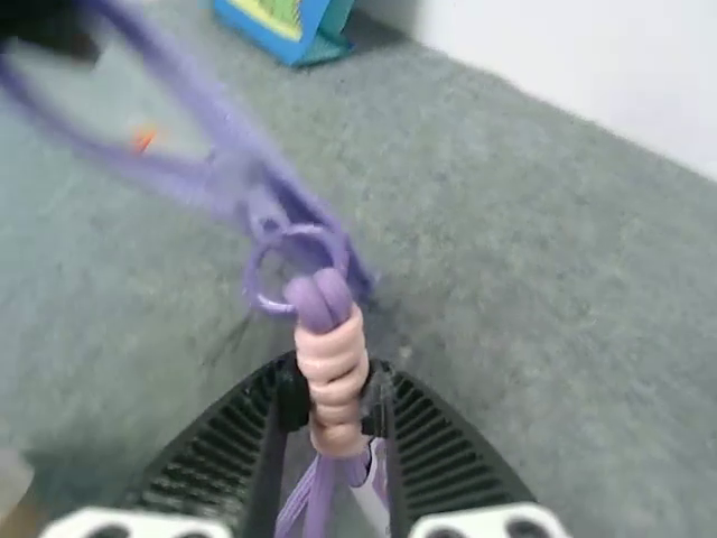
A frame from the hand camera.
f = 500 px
lens-to-blue box at pixel (280, 17) distance: 0.50 metres.
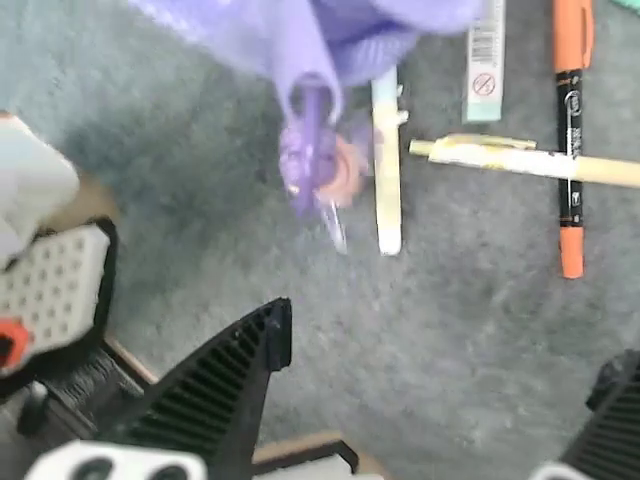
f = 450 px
lens-to-surface at (558, 282) distance: 0.23 metres.
